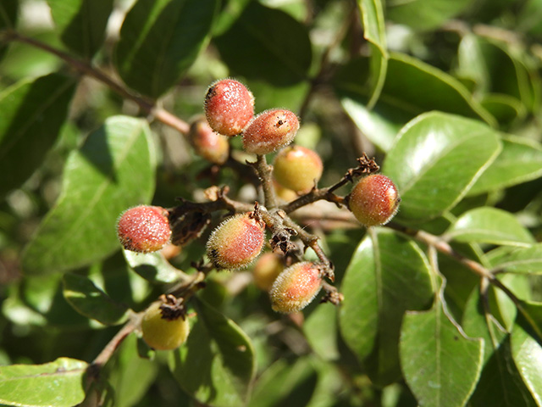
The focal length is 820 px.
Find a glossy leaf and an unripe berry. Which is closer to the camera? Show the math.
Glossy leaf: at (94, 197), depth: about 12.8 cm
Unripe berry: at (270, 131), depth: about 9.9 cm
Compare the depths: 9.9 < 12.8
Answer: unripe berry
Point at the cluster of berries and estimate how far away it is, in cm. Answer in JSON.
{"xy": [251, 226], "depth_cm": 9.8}
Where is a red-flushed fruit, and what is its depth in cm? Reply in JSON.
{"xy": [236, 242], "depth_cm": 9.6}
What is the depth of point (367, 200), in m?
0.102
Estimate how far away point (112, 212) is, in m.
0.128
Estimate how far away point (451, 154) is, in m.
0.123
